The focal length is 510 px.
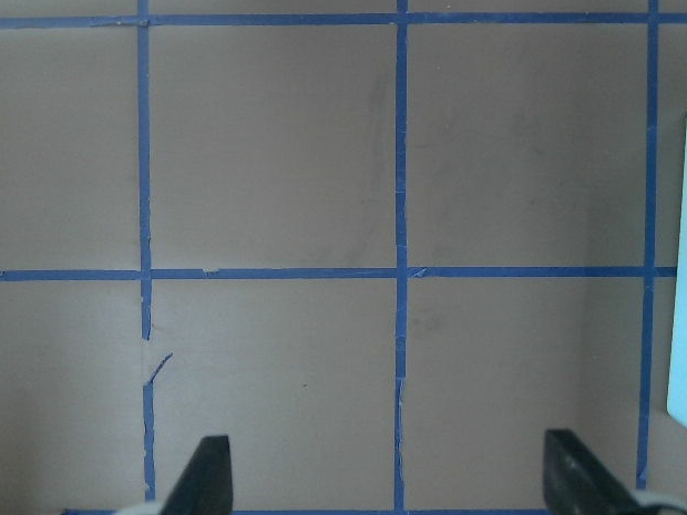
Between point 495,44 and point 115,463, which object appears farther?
point 115,463

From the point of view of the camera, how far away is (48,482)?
514mm

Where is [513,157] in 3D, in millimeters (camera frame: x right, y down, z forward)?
(162, -95, 486)

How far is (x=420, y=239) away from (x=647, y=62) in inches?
10.73

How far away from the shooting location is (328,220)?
493 millimetres

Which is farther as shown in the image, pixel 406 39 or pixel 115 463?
pixel 115 463

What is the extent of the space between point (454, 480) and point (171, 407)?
0.289m

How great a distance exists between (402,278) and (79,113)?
1.137 feet

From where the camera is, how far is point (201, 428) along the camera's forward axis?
1.666 ft

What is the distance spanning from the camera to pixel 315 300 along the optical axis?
49.8 cm

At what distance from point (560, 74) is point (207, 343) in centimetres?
42.5

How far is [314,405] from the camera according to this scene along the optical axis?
0.505 metres

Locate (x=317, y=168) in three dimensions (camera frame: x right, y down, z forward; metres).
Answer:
(-0.025, -0.085, 0.490)

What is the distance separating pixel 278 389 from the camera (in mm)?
504

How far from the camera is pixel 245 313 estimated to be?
0.500 m

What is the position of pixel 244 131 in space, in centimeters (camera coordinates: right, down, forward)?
(-9.4, -12.0, 48.8)

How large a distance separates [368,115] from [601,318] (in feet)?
0.981

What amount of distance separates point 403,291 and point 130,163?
290 mm

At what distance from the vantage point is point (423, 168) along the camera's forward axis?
1.602 ft

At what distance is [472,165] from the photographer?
48.7cm
